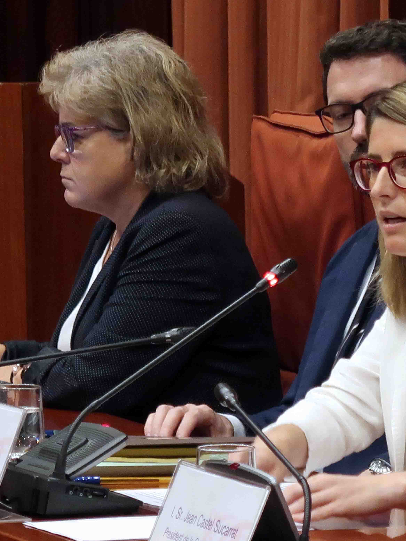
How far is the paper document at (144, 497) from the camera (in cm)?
764.7
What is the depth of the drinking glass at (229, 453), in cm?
737.0
